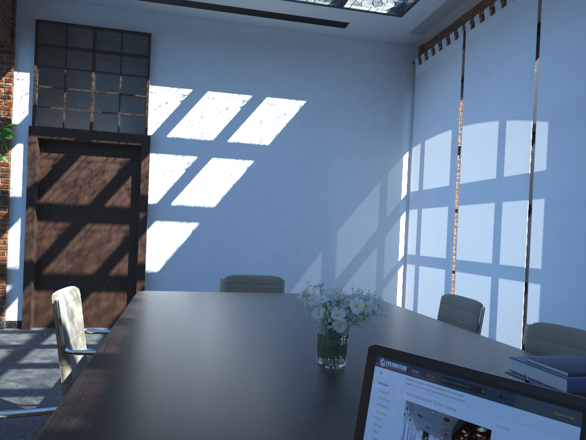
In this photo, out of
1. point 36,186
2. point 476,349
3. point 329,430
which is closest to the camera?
point 329,430

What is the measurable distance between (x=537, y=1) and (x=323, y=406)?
471 centimetres

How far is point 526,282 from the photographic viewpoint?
5415 mm

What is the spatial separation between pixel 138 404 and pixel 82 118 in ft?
18.5

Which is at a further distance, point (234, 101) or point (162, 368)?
point (234, 101)

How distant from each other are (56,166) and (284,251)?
3.05 meters

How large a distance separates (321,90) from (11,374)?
4950mm

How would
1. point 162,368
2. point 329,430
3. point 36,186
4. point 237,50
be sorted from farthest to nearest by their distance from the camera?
point 237,50
point 36,186
point 162,368
point 329,430

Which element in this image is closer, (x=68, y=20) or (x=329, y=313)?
(x=329, y=313)

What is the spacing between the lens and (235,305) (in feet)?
10.7

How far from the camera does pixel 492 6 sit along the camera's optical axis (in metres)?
5.32

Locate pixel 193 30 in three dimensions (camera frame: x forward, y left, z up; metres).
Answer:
(6.50, 1.27, 2.69)

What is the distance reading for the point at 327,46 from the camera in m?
6.89

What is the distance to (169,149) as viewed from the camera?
647cm

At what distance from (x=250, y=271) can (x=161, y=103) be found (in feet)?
7.98

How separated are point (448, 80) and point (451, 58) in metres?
0.26

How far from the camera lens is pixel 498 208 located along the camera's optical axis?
5105 millimetres

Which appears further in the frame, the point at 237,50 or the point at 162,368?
the point at 237,50

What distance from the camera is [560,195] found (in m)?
4.27

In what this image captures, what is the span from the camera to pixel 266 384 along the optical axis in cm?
159

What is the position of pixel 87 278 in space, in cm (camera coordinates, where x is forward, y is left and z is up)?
(635, 257, -47)

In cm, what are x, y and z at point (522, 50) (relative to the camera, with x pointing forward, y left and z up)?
(483, -219, 180)

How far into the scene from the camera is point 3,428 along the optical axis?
3.16m
